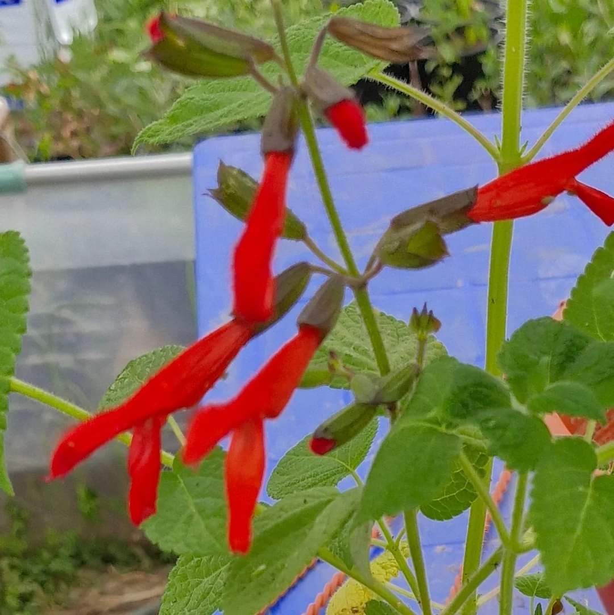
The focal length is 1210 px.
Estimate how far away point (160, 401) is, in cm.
15.2
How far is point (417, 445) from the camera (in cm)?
15.1
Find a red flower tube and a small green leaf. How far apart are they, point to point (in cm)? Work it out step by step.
Red flower tube: pixel (251, 428), depth ≈ 14.9 cm
Small green leaf: pixel (362, 350), depth ≈ 18.5 cm
Gap in the image plane ≈ 1.8 cm
Depth gap = 18.5 − 14.9 = 3.6 cm
Straight-line distance = √(gap in the image plane² + depth gap²) = √(1.8² + 3.6²) = 4.0 cm
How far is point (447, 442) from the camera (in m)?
0.15
